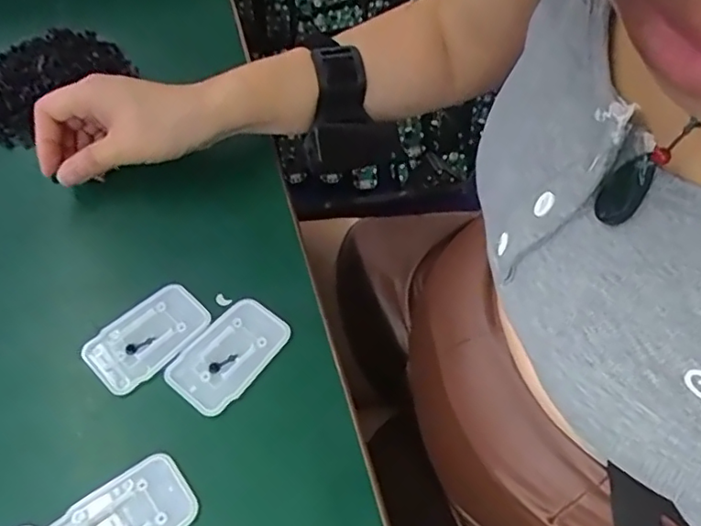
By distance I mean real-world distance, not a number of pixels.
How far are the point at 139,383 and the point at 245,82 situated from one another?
0.200 m

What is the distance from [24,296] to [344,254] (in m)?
0.252

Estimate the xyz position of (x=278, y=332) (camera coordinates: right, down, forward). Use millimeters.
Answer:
(-43, 41, 354)

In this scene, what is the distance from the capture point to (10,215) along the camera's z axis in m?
0.487

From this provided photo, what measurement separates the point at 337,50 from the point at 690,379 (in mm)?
303

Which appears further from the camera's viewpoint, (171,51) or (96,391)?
(171,51)

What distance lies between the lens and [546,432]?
338 millimetres

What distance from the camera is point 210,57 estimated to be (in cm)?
61.6

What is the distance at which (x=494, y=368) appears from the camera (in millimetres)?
356

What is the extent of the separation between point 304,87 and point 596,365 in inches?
10.47

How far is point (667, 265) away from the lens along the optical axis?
0.674ft

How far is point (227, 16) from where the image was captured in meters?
0.633

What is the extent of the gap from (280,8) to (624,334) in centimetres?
66.7

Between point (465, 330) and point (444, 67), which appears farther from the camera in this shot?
point (444, 67)

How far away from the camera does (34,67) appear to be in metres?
0.459

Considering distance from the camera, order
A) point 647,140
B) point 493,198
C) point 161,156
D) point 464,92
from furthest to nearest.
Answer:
1. point 464,92
2. point 161,156
3. point 493,198
4. point 647,140

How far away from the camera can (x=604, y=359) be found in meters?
0.225

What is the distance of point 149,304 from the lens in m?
0.366

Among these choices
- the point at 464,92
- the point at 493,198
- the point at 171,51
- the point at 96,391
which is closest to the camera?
the point at 493,198

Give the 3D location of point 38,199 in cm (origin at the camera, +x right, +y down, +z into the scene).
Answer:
(-25.4, -5.2, 48.9)

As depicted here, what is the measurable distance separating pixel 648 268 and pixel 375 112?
262mm

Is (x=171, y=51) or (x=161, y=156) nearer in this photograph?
(x=161, y=156)

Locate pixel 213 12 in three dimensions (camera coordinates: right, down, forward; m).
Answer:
(-0.139, -0.256, 0.611)
